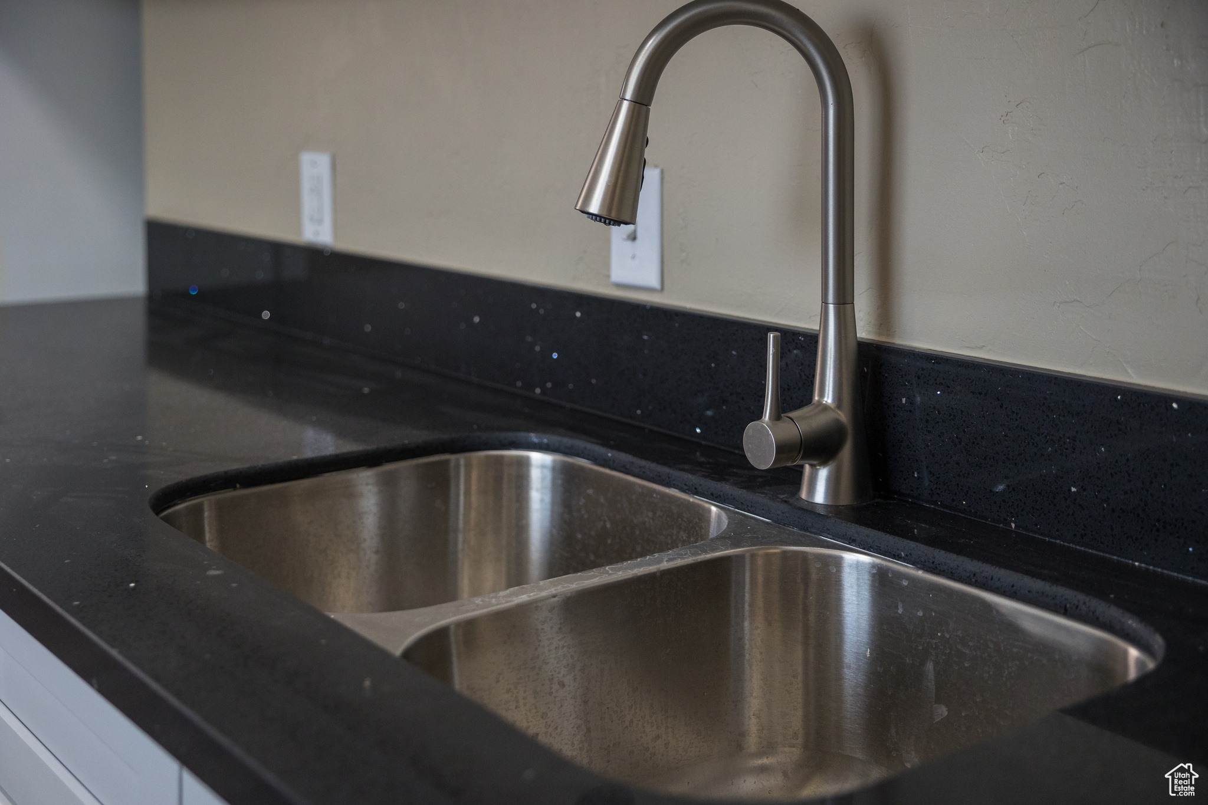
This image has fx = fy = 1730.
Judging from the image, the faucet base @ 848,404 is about 16 centimetres long.
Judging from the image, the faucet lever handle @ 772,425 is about 10 centimetres long.
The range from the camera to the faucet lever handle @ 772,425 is 133 centimetres.
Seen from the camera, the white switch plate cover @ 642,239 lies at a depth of 163 centimetres.
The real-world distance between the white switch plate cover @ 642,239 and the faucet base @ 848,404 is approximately 34 centimetres.
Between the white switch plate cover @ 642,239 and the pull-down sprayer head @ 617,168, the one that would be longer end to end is the white switch plate cover.
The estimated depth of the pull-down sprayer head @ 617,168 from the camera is 130 centimetres.
